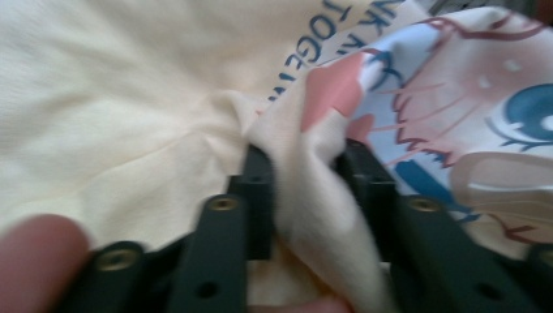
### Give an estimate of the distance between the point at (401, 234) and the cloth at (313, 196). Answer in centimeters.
2.5

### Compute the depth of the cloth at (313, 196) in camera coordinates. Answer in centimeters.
8.2

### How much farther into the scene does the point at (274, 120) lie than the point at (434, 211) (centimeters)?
2.8

